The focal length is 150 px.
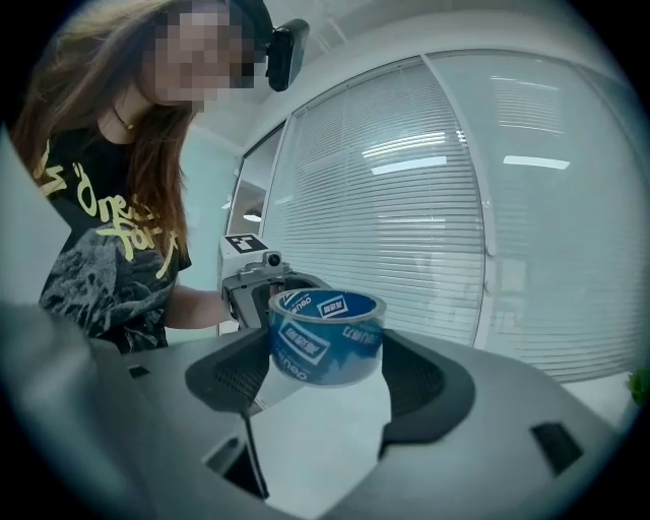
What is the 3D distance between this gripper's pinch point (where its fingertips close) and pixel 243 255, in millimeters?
148

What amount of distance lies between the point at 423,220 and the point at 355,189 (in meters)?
0.300

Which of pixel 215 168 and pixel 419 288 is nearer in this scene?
pixel 419 288

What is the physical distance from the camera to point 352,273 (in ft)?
1.871

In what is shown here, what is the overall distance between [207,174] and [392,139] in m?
1.819

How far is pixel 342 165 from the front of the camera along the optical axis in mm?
663

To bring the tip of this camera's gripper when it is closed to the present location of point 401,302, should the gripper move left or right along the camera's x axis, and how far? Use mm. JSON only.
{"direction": "right", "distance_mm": 252}

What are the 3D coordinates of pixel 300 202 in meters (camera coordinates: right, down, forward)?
(-0.140, -0.292, 0.792)

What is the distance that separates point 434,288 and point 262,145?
189.0 cm

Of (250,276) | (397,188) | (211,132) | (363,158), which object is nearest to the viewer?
(250,276)

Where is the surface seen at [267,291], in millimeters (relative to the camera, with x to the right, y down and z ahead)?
(-77, 46, 190)

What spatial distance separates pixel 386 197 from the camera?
0.527 m

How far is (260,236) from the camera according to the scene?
3.170ft

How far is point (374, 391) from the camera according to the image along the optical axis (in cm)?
30.1

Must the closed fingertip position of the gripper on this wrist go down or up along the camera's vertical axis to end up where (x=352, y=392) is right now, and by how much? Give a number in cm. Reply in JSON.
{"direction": "down", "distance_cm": 28.0}

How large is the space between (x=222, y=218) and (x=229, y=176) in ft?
1.699

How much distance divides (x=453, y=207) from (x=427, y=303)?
12.27 inches

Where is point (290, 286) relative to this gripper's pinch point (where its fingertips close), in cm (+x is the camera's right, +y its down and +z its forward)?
(-4.3, -1.0, 10.5)

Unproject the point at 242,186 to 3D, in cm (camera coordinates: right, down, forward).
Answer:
(-102.5, -86.0, 163.7)

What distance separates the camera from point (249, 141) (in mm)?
1456

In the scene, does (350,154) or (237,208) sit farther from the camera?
(237,208)

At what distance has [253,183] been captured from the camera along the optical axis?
173.5 centimetres

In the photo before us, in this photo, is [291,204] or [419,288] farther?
[291,204]

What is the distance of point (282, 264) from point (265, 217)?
841mm

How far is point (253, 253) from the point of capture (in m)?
0.206

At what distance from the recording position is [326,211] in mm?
681

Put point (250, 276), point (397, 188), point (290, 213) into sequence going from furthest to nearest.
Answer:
point (290, 213), point (397, 188), point (250, 276)
